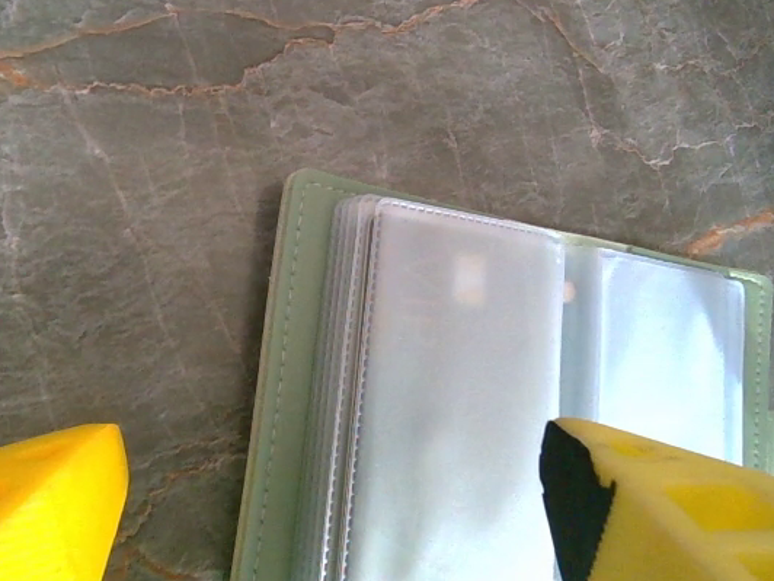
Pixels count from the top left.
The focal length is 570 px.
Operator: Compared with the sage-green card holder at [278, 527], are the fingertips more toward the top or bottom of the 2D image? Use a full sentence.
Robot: The fingertips are nearer the top of the 2D image than the sage-green card holder at [278, 527].
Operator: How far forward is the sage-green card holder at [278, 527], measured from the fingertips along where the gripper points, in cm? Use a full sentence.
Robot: The remaining forward travel before the fingers are even with the sage-green card holder is 0.6 centimetres.
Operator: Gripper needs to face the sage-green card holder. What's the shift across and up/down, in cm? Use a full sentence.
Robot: To aim the arm at the sage-green card holder, jog it 1.0 centimetres left and 2.6 centimetres down.
